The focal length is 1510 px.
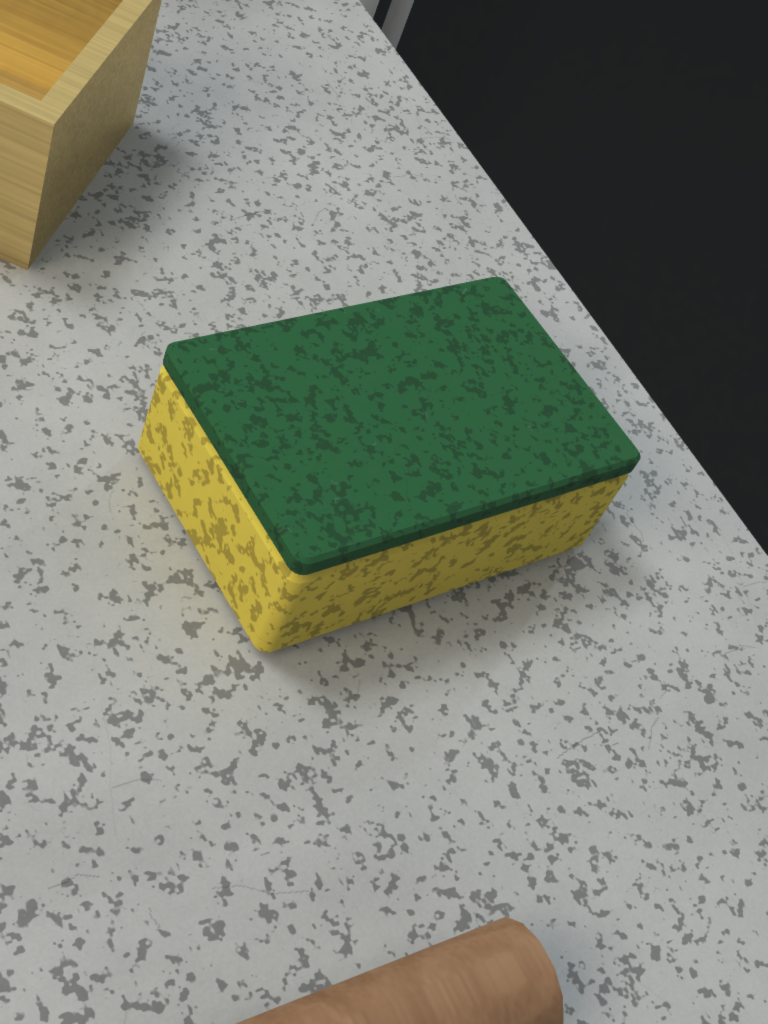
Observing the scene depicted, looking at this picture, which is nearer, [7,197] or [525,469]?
[525,469]

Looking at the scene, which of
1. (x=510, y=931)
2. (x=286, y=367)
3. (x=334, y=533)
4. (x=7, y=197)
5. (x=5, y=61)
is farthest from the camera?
(x=5, y=61)

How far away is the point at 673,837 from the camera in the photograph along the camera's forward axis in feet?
1.12

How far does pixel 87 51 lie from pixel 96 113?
19mm

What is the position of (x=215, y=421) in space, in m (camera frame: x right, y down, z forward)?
(-0.036, -0.020, 0.326)

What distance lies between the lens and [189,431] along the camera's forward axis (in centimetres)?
33.6

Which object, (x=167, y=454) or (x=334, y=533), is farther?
(x=167, y=454)

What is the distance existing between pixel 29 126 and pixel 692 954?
24.2 cm

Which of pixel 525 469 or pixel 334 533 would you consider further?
pixel 525 469

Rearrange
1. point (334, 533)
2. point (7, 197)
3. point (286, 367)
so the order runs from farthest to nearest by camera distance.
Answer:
1. point (7, 197)
2. point (286, 367)
3. point (334, 533)

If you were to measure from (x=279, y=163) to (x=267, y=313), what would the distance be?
6.5cm

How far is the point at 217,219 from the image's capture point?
0.42m

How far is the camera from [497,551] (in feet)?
1.18

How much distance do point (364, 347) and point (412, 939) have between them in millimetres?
135

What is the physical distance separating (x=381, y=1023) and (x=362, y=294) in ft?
0.72

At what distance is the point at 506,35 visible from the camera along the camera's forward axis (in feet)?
7.26

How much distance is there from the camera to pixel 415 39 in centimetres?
213.1

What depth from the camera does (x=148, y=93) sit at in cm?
45.0

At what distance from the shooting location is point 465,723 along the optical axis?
1.125 feet

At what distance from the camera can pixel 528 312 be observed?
38.2cm

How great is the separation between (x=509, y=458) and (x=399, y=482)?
0.03 metres

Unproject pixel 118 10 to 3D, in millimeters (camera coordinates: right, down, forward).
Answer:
(-69, -130, 390)

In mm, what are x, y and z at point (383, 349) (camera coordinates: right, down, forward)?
(0, -39, 357)
